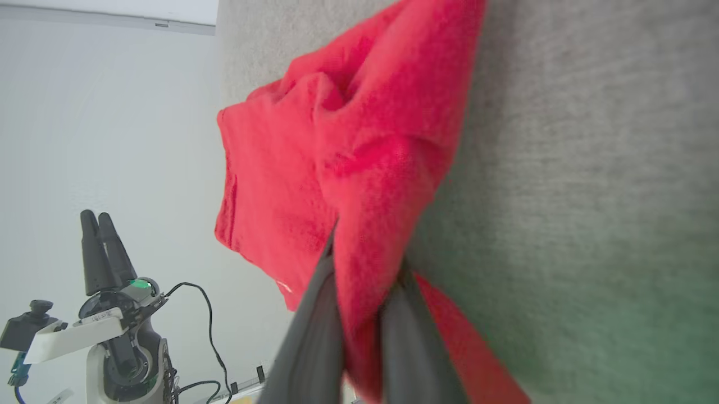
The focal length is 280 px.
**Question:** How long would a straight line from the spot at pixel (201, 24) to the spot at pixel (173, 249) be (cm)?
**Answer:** About 70.8 centimetres apart.

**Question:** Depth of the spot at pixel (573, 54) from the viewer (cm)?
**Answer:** It's about 6.0 centimetres away.

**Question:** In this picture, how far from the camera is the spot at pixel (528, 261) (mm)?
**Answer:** Depth: 80 millimetres.

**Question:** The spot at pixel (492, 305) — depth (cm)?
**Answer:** That's 9.3 centimetres.

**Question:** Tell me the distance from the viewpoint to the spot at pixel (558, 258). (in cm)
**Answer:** 7.3 centimetres.

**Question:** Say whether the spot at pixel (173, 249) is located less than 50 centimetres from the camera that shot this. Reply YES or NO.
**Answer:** NO

